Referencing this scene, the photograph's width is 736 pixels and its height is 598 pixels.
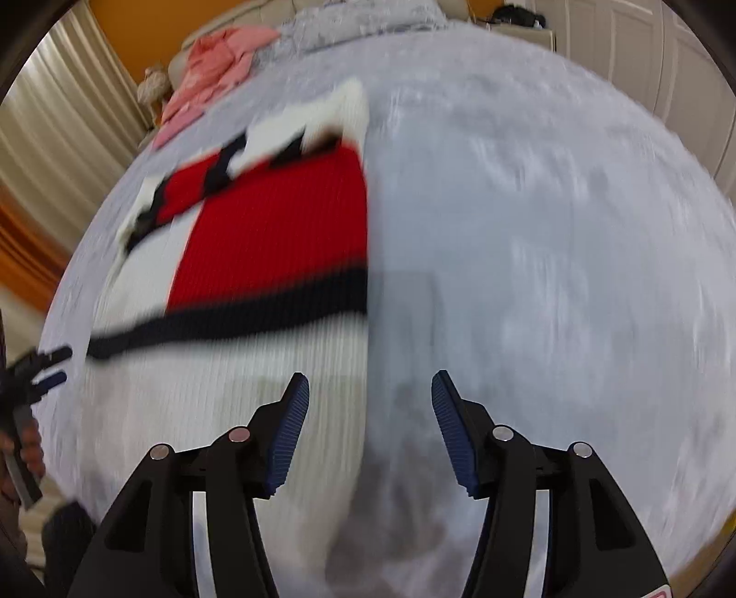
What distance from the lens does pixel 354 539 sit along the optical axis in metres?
0.120

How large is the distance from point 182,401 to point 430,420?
18.3 centimetres

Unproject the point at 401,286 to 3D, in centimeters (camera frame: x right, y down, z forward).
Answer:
(2.1, -1.5, 18.6)

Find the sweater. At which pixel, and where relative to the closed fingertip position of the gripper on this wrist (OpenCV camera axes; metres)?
(258,239), offset (-0.099, -0.098, 0.104)

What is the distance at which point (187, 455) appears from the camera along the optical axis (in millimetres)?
69

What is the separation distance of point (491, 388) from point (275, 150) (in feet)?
1.063

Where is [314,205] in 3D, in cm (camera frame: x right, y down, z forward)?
(-4.7, -8.9, 23.2)

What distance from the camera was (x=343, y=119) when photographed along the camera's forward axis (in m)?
0.265

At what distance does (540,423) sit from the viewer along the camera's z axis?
0.411 ft

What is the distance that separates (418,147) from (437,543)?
32.4 cm

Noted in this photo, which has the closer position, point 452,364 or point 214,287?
point 452,364

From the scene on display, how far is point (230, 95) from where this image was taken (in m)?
0.783

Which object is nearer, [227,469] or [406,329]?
[227,469]

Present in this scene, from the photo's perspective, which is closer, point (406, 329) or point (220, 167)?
point (406, 329)

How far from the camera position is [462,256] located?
185mm

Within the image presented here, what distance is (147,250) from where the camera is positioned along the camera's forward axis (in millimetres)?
310

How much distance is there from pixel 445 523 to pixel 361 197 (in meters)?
0.234

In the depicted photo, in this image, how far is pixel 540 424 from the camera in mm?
125
